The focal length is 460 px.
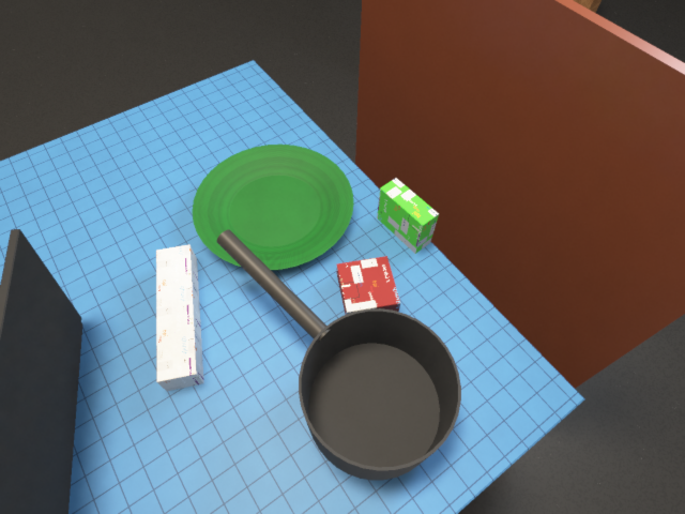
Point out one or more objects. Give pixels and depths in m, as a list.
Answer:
- box (178, 319): 0.578 m
- pot (367, 381): 0.572 m

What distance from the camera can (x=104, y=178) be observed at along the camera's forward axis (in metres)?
0.76

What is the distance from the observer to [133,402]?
56.1cm

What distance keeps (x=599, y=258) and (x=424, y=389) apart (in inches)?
17.69

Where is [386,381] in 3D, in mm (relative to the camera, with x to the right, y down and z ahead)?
(55, 156, 572)

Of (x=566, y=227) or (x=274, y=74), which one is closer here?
(x=566, y=227)

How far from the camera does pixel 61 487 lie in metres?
0.48

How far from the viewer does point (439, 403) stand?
0.56m

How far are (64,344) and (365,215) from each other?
437 millimetres

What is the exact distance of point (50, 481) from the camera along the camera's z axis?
18.11 inches

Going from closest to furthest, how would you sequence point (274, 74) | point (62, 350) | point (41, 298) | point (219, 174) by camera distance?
point (41, 298), point (62, 350), point (219, 174), point (274, 74)

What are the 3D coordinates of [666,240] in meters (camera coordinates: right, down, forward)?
(0.480, -0.025, 0.680)

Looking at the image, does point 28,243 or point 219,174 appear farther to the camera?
point 219,174

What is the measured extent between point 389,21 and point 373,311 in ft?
2.31

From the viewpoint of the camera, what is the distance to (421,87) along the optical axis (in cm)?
97.5

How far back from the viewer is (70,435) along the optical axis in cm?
52.5

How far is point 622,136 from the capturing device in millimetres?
657

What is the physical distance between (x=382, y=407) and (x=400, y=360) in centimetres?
6.5
